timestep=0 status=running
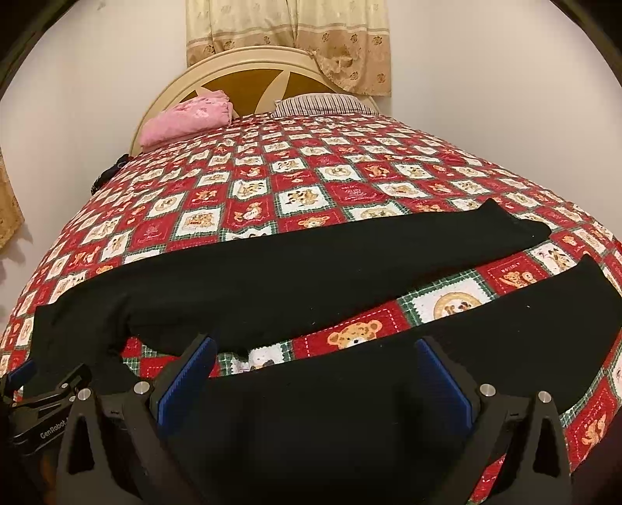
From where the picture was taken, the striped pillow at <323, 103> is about 117 centimetres away.
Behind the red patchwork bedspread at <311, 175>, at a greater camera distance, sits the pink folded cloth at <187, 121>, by 55 centimetres.
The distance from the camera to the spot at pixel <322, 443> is 12 centimetres.
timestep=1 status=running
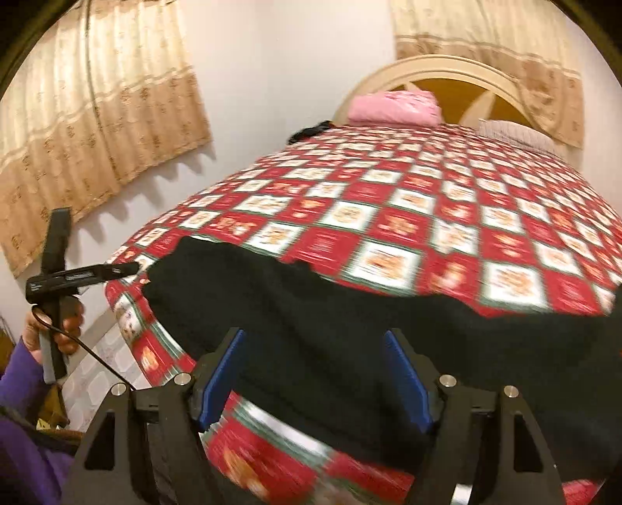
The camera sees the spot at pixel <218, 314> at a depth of 25 centimetres.
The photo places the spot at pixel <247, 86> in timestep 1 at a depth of 147 centimetres.
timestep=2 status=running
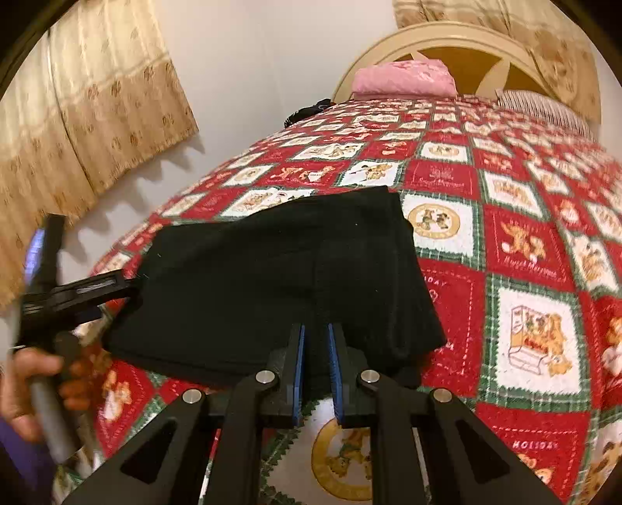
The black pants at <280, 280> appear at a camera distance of 15 centimetres.
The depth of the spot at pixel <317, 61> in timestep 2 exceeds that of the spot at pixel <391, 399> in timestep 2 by 123 centimetres.
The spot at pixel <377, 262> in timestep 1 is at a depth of 30 centimetres.
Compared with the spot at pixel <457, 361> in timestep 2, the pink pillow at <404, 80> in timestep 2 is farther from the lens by 76 centimetres.
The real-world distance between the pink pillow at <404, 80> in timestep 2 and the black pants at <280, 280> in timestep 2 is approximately 129 centimetres.
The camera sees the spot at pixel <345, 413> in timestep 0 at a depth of 13 centimetres.
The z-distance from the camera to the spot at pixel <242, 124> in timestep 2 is 145 centimetres.
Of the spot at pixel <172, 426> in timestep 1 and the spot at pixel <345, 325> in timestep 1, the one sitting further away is the spot at pixel <345, 325> in timestep 1.
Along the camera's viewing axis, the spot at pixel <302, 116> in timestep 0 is 111 centimetres out.
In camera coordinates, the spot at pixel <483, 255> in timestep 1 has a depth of 26 centimetres.
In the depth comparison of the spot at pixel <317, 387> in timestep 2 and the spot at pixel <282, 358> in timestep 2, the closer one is the spot at pixel <282, 358> in timestep 2.
